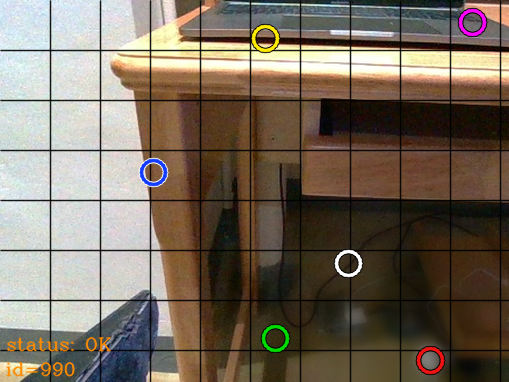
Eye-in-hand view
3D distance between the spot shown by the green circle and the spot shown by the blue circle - 792 mm
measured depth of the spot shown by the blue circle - 386 mm
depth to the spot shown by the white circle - 1316 mm
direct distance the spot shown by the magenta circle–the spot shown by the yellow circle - 207 mm
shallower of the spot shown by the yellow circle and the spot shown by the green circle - the spot shown by the yellow circle
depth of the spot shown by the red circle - 967 mm
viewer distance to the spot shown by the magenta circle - 417 mm
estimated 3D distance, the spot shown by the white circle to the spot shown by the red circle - 407 mm
